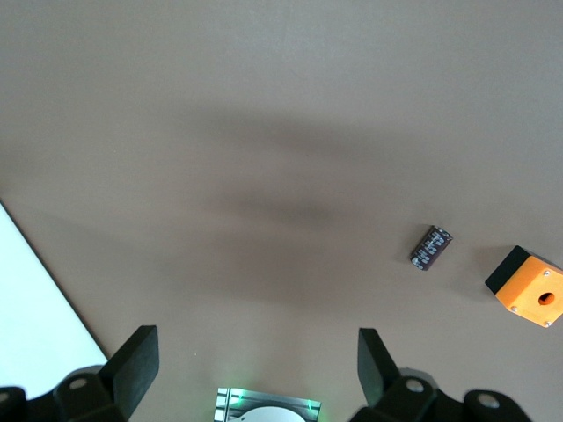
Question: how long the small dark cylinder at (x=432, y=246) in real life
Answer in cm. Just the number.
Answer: 6.3

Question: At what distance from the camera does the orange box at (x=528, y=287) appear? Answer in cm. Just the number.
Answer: 45.2

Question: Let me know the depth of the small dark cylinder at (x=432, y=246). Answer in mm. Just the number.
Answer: 476

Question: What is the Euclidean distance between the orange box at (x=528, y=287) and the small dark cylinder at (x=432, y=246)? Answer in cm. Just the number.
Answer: 13.3

